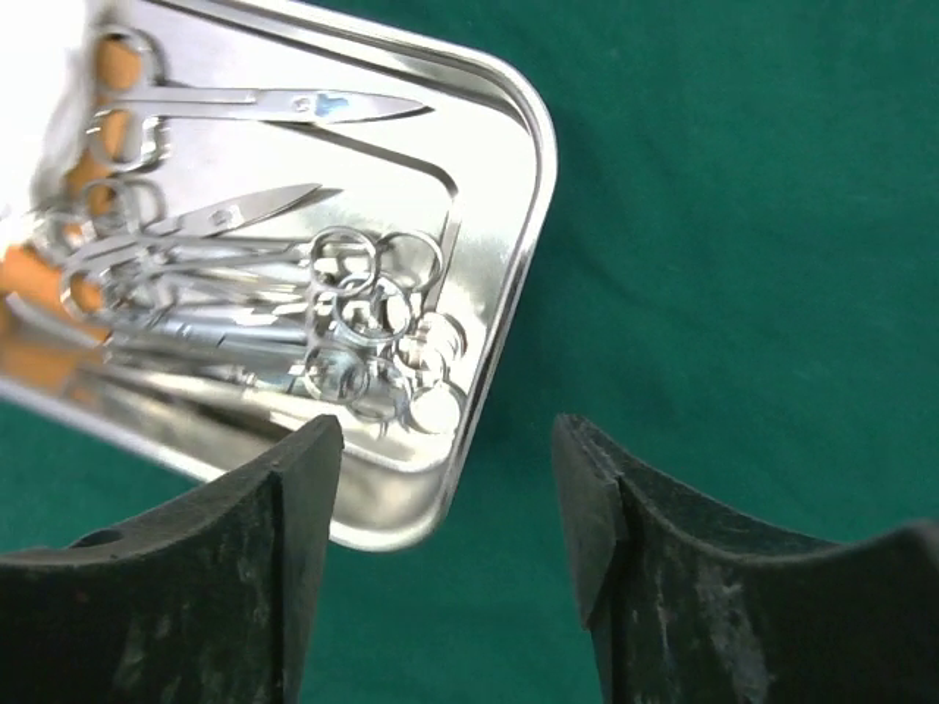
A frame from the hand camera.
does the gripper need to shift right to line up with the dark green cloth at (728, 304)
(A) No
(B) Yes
B
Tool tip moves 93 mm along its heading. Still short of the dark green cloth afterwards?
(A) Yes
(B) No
B
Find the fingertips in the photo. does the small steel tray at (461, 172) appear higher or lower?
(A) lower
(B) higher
B
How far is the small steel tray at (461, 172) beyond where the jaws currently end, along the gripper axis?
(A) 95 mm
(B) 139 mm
A
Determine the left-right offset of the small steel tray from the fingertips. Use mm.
5 mm right.
